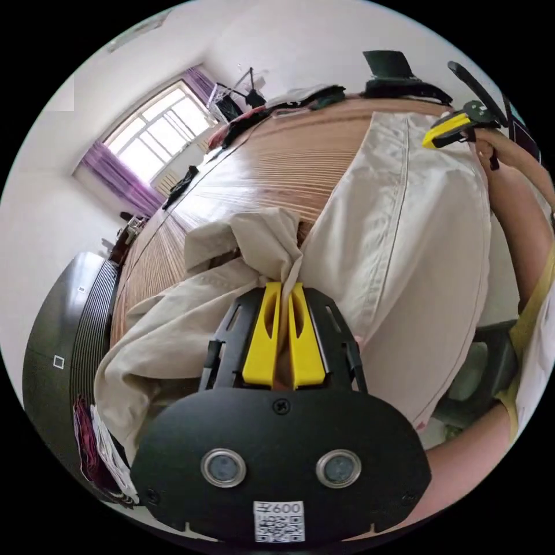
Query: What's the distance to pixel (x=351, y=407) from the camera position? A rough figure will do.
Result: 2 inches
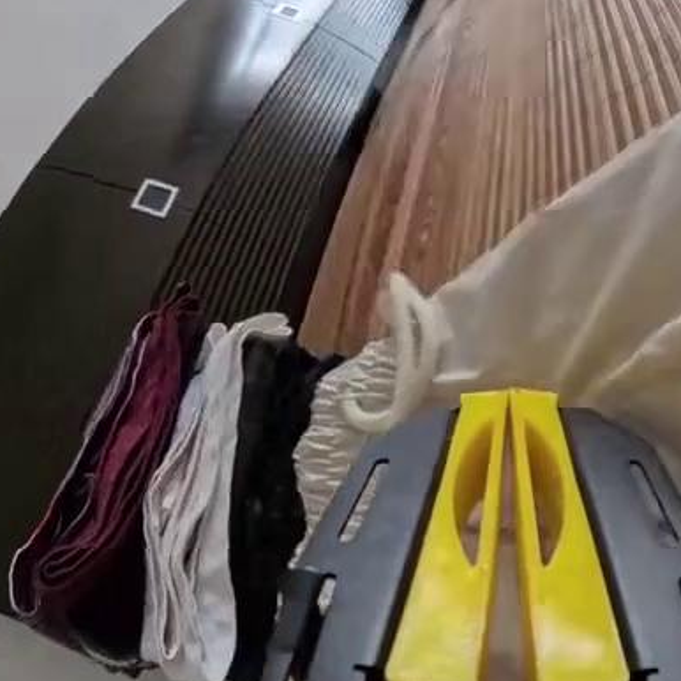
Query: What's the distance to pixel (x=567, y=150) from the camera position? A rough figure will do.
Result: 13 inches
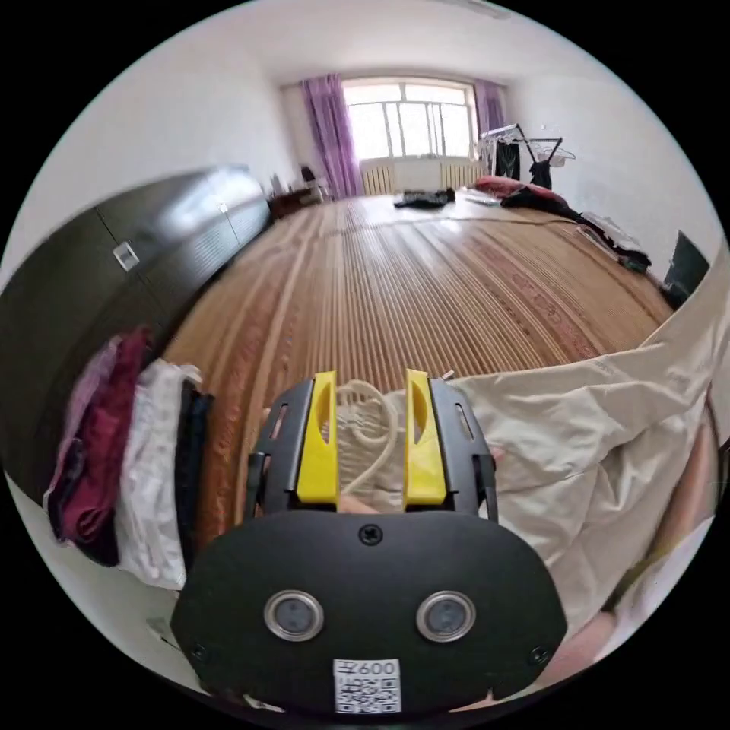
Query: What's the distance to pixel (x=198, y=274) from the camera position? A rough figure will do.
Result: 36 inches
